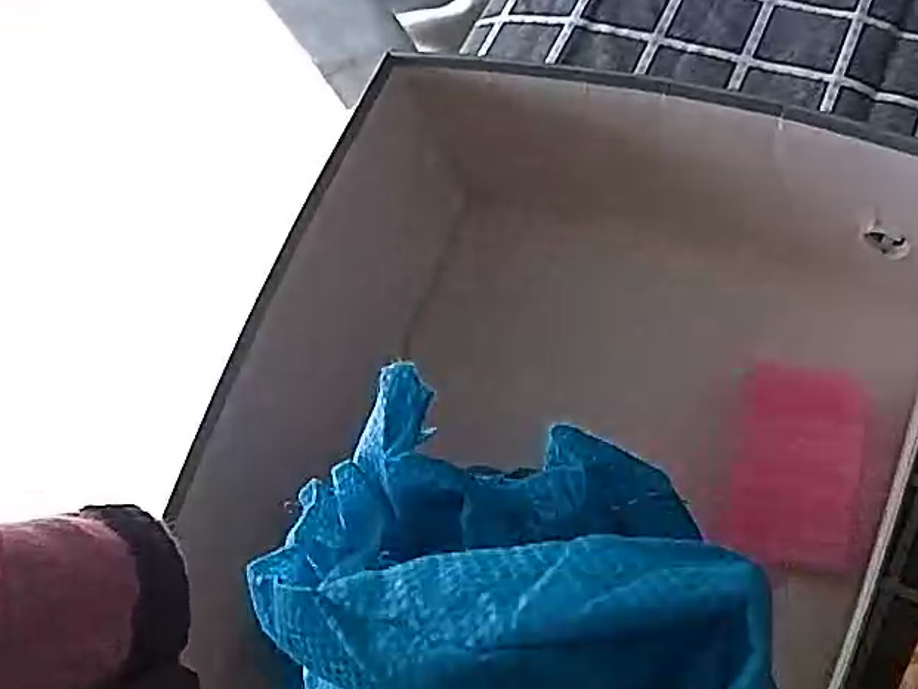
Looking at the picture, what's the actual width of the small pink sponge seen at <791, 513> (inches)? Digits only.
1.8
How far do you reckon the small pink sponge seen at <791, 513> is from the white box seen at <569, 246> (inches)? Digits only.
5.6
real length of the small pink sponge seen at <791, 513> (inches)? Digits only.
2.7
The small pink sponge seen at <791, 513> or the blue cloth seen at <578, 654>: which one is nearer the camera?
blue cloth
